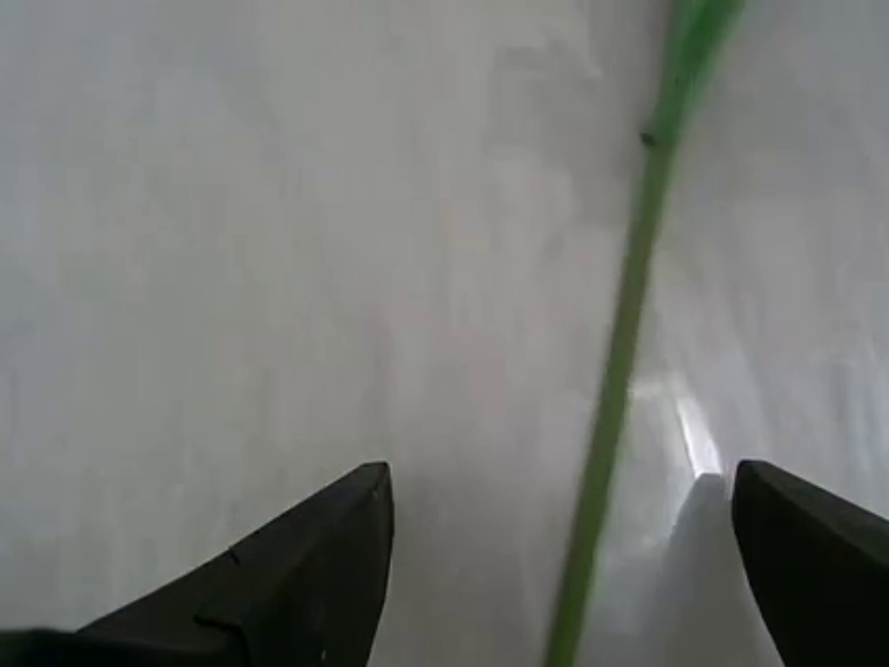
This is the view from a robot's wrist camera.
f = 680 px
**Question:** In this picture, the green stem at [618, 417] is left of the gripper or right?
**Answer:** right

